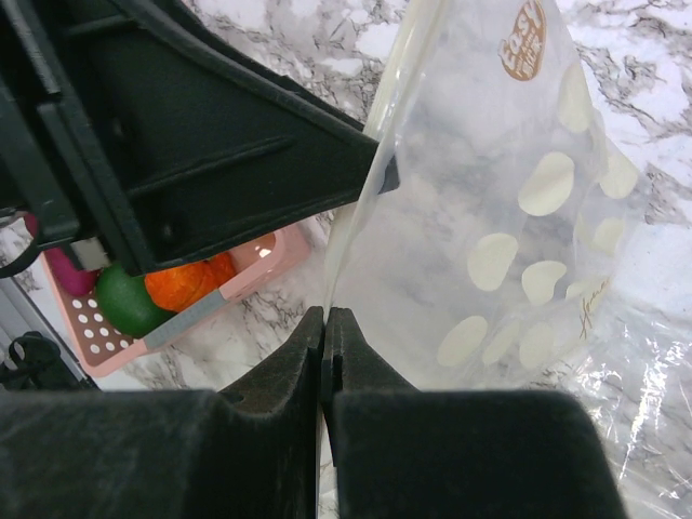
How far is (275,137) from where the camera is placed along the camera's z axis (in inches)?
4.91

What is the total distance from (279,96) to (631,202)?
31.2cm

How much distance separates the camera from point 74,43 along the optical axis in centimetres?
10.3

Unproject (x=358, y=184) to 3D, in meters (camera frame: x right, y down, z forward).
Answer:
(0.003, -0.024, 0.135)

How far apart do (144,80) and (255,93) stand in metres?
0.03

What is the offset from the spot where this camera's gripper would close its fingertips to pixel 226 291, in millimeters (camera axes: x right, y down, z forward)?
(-85, 4, 171)

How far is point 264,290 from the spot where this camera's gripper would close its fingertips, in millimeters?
265

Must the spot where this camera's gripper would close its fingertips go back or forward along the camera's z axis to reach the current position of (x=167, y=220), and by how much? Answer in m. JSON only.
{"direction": "back", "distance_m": 0.021}

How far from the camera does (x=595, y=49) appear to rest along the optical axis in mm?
342

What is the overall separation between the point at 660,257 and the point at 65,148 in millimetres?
374

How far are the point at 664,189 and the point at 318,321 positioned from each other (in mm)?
326

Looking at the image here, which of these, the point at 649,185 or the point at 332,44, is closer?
the point at 649,185

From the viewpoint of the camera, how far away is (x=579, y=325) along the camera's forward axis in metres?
0.32

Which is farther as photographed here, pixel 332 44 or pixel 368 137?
pixel 332 44

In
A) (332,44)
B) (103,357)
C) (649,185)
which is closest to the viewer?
(649,185)

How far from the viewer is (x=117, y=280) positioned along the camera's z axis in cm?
37.1

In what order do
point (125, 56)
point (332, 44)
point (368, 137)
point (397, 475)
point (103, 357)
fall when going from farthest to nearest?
point (332, 44) → point (103, 357) → point (368, 137) → point (125, 56) → point (397, 475)

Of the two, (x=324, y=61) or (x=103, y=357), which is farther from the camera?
(x=324, y=61)

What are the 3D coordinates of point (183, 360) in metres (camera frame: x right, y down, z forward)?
(-0.164, 0.099, 0.422)

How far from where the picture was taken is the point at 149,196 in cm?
12.2

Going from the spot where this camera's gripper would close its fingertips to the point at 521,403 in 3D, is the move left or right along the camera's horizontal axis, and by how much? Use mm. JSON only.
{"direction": "right", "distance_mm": 21}

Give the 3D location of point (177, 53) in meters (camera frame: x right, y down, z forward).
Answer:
(-0.044, -0.054, 0.109)

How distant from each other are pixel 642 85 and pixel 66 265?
495 millimetres

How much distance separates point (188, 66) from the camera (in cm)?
11.3

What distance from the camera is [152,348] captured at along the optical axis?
1.105 feet

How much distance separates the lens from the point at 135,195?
0.11 meters

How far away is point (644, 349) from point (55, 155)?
0.38m
